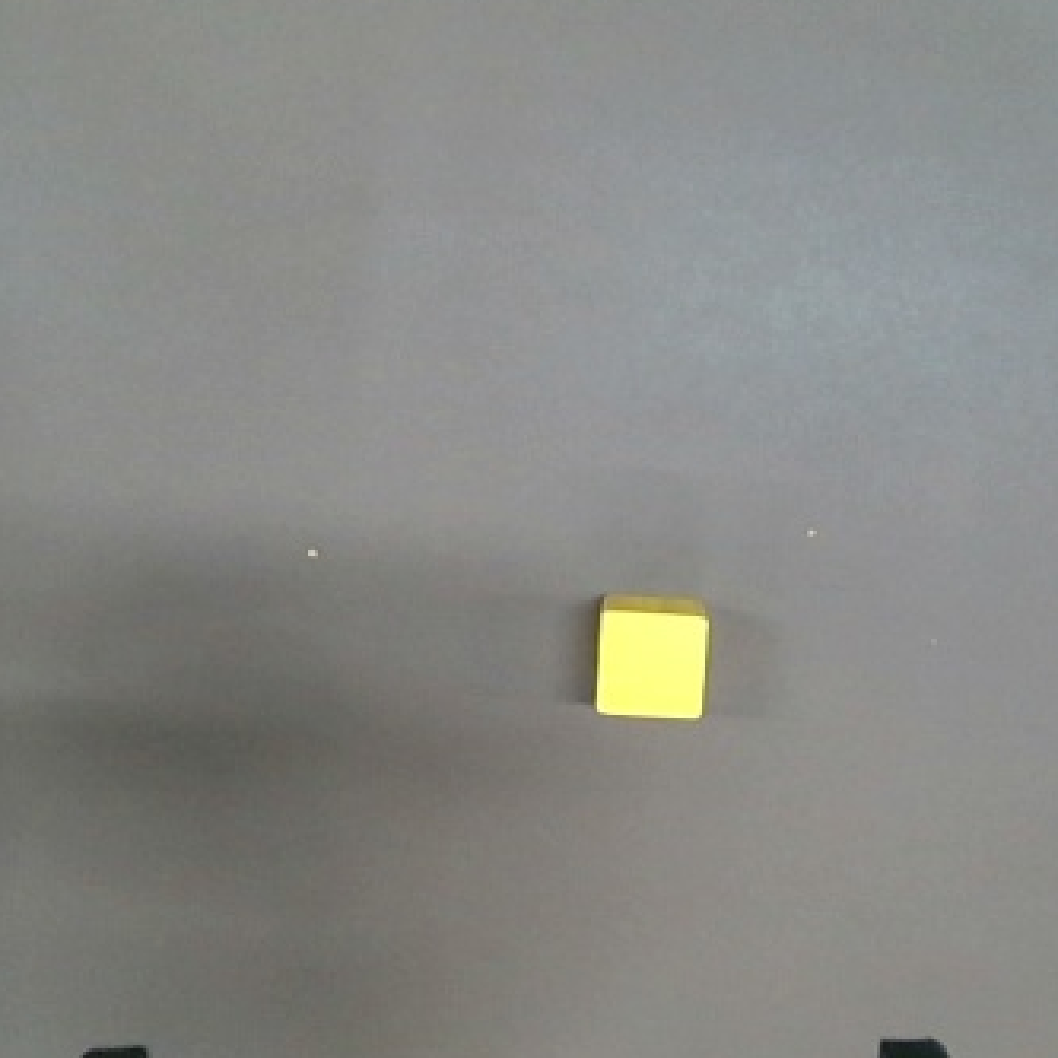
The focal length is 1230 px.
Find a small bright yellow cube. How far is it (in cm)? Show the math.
Position in the image: (649, 637)
Endpoints: (649, 717), (656, 597)
Size in pixels = sqrt((656 - 649)**2 + (717 - 597)**2) = 120 px
Real size ~ 5.6 cm
Distance = focal length * real size / size in pixels = 1230 * 5.6 / 120 = 57.4 cm
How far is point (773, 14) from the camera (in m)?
0.562
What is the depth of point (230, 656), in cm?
62.7
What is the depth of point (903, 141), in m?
0.570
